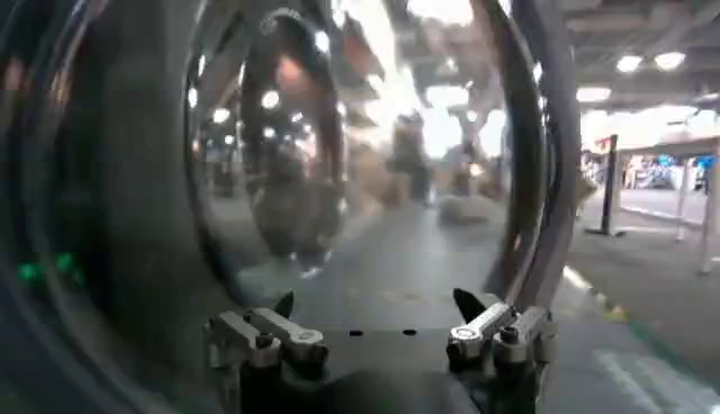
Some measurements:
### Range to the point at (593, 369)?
roughly 1088 mm

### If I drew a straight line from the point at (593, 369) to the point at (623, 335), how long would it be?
roughly 349 mm

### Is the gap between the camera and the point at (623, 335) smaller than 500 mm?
no

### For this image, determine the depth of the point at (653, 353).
roughly 1190 mm

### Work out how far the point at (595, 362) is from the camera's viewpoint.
roughly 1127 mm

